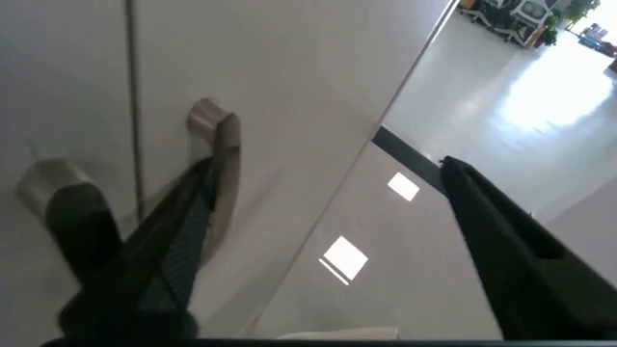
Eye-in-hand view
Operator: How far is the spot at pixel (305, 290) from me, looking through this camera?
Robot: About 101.5 centimetres.
